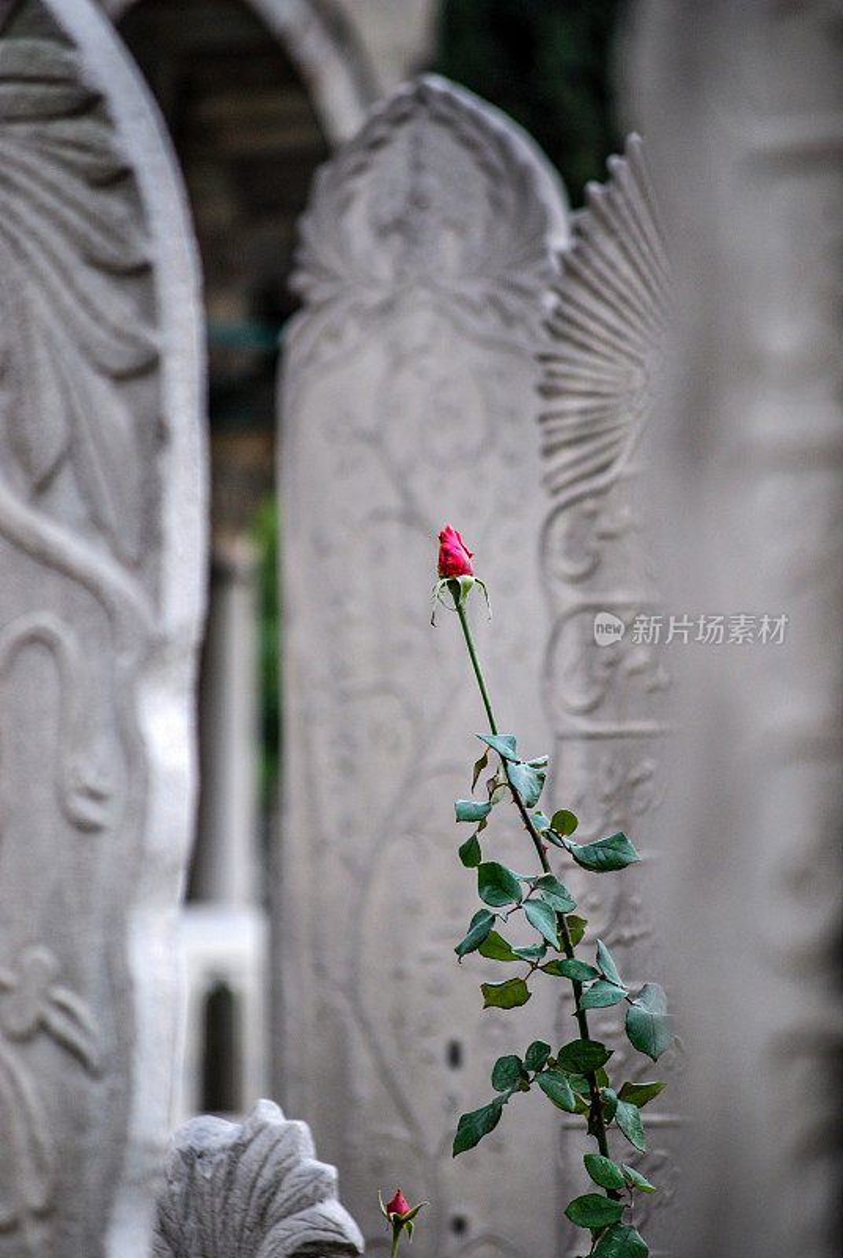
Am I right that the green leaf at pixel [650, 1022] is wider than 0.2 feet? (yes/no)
No.
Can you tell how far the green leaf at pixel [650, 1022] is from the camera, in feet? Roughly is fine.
4 feet.
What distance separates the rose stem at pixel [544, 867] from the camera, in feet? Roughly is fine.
4 feet.
